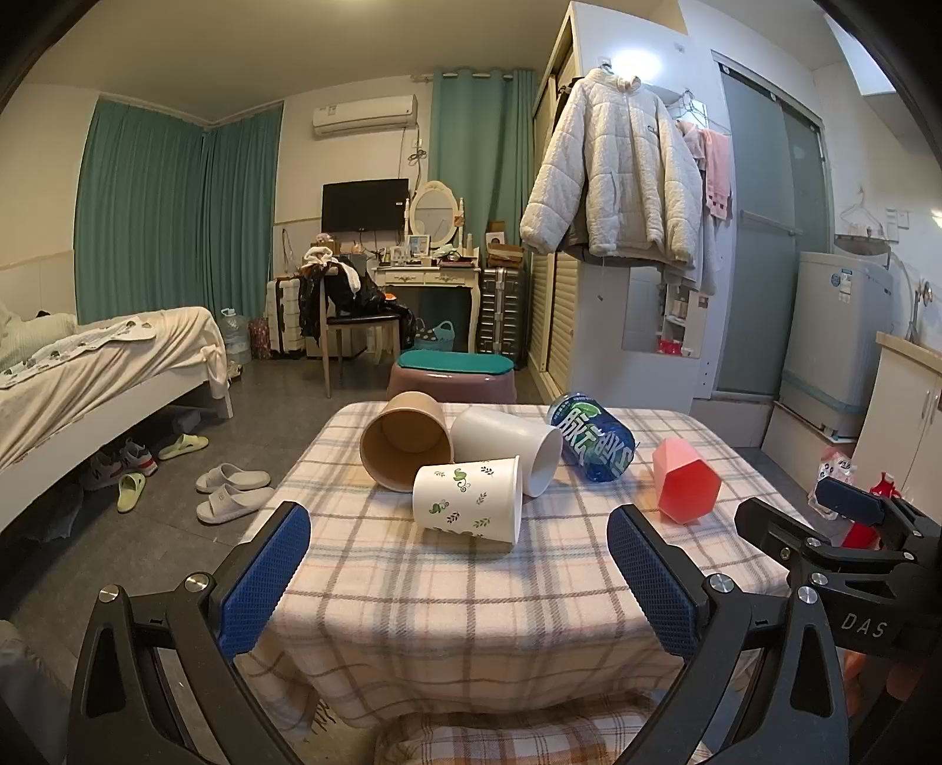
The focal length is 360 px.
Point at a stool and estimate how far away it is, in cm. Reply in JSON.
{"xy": [463, 378], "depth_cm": 88.1}
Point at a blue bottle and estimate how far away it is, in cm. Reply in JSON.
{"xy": [600, 445], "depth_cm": 34.7}
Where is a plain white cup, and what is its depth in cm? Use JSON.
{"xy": [482, 434], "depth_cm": 35.4}
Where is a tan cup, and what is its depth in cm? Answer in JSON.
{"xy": [407, 436], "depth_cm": 40.8}
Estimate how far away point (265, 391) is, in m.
2.05
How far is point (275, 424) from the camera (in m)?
1.62
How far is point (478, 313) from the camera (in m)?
2.45
